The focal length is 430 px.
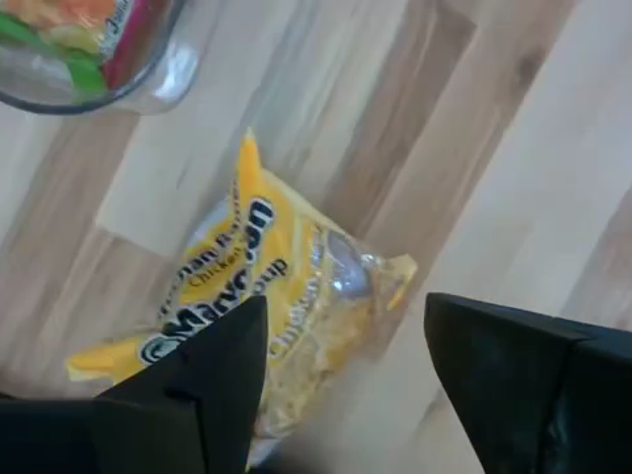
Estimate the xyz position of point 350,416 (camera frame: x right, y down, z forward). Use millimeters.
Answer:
(20, 104, 245)

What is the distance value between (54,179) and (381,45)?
17.5 centimetres

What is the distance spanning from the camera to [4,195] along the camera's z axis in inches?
7.78

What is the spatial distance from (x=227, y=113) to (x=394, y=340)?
6.00 inches

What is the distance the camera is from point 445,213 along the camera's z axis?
237mm

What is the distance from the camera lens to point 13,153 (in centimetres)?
19.5

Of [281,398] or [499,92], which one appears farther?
[499,92]

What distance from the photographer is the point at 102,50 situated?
16.3cm

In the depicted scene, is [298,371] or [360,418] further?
[360,418]

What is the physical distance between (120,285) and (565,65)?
0.874ft

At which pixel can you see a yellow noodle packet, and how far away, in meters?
[292, 292], 0.179 meters

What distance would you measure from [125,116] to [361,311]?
5.72 inches

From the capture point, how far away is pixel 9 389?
212mm

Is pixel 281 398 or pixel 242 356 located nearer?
pixel 242 356

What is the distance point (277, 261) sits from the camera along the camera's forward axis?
17.9 cm

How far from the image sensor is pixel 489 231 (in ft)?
0.797

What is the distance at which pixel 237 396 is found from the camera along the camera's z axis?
74 millimetres

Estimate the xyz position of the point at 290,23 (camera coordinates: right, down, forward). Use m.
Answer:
(-0.013, -0.106, 0.212)
